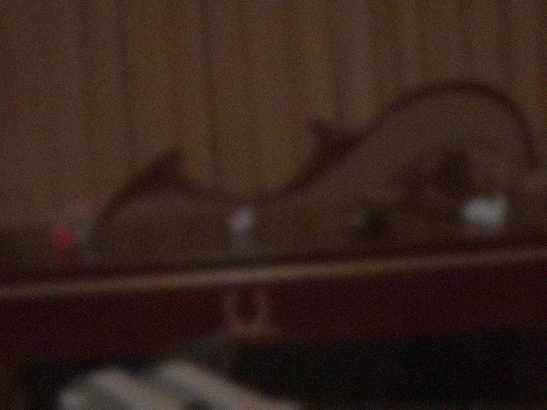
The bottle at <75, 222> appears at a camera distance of 1.32 m.
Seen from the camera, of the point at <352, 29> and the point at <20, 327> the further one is the point at <352, 29>.
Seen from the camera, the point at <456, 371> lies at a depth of 1.48 m.
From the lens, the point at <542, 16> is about 3.02 m away.
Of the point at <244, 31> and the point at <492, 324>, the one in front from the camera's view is the point at <492, 324>.
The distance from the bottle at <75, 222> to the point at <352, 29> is 2.08 m.
